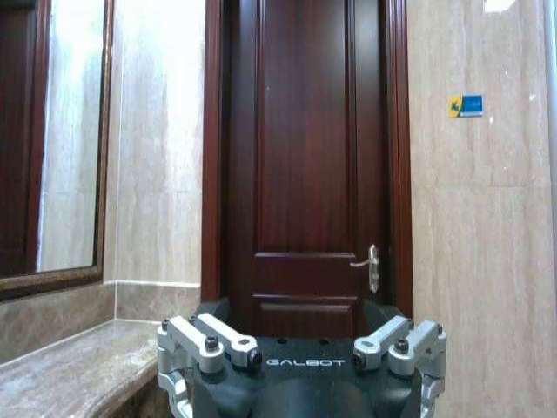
Tell me the distance from the camera to point (383,104).
A) 75.0 centimetres
B) 118.3 centimetres

B) 118.3 centimetres

Is it more than 50 centimetres from the camera to point (48,248)?
A) No
B) Yes

B) Yes

How far would I have to move to get from point (315,176) to point (48,248) in a straight line?
A) 225.8 centimetres
B) 58.4 centimetres
C) 114.8 centimetres

C) 114.8 centimetres

